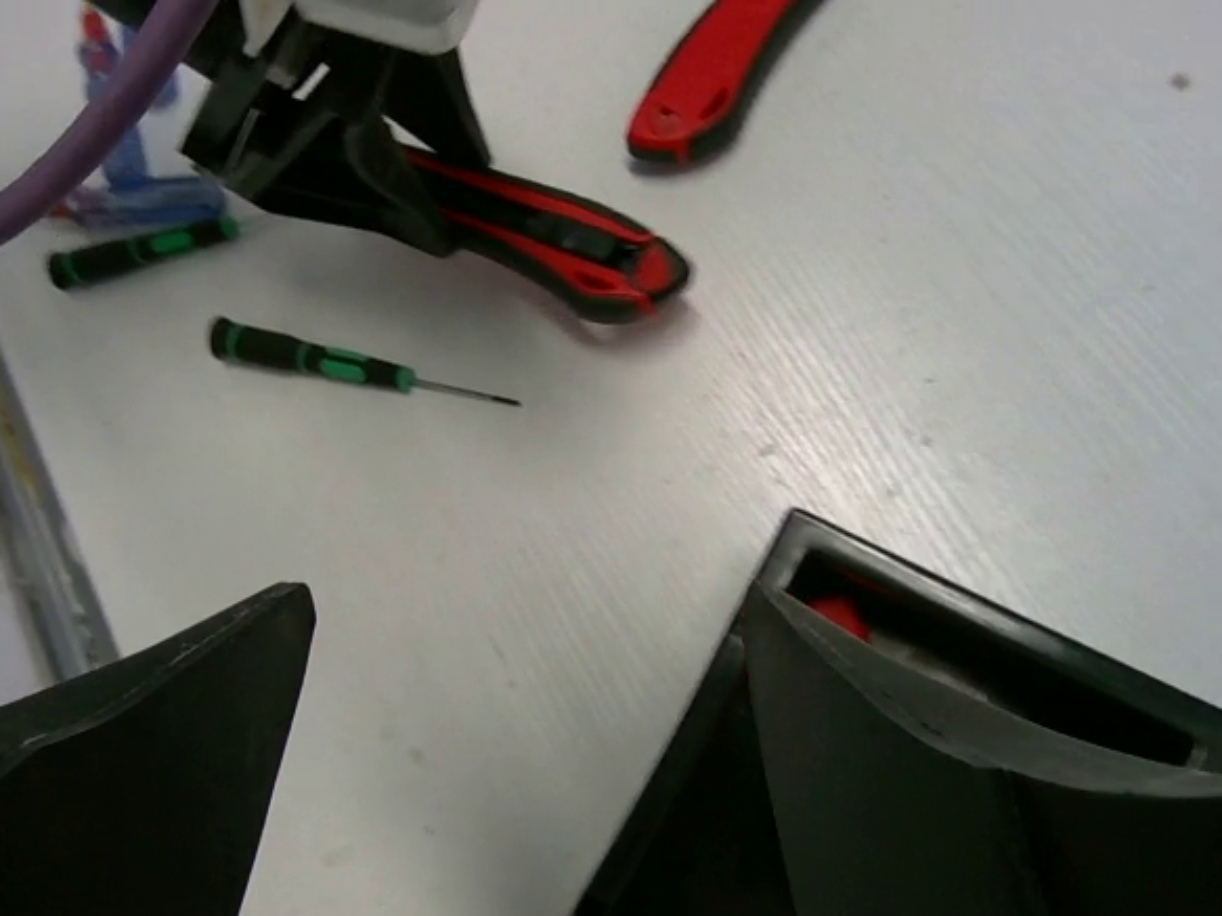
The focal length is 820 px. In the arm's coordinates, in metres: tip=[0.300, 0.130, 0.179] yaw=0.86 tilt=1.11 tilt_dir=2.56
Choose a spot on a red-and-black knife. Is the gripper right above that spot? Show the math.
Red-and-black knife: at (688, 120)
Spot straight below the gripper: (653, 648)
Error right in the image ≈ 0.021 m
Error up in the image ≈ 0.200 m
Image right, in the arm's axes = (cos(yaw), sin(yaw)) = (cos(0.86), sin(0.86)) = (0.652, 0.758)
Image up, in the arm's axes = (-sin(yaw), cos(yaw)) = (-0.758, 0.652)
Move = error right · image right + error up · image up = 0.021 · (0.652, 0.758) + 0.200 · (-0.758, 0.652) = (-0.138, 0.146) m
New position = tip + move = (0.300, 0.130) + (-0.138, 0.146) = (0.162, 0.276) m
Length of the move = √((-0.138)² + 0.146²) = 0.201 m
Lined up (within 0.02 m)? 0.201 ≥ 0.02, so no
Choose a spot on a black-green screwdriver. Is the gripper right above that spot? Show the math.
Black-green screwdriver: at (235, 344)
Spot straight below the gripper: (653, 648)
Error right in the image ≈ -0.181 m
Error up in the image ≈ 0.133 m
Image right, in the arm's axes = (cos(yaw), sin(yaw)) = (cos(0.86), sin(0.86)) = (0.652, 0.758)
Image up, in the arm's axes = (-sin(yaw), cos(yaw)) = (-0.758, 0.652)
Move = error right · image right + error up · image up = -0.181 · (0.652, 0.758) + 0.133 · (-0.758, 0.652) = (-0.219, -0.050) m
New position = tip + move = (0.300, 0.130) + (-0.219, -0.050) = (0.081, 0.080) m
Length of the move = √((-0.219)² + (-0.050)²) = 0.225 m
Lined up (within 0.02 m)? 0.225 ≥ 0.02, so no
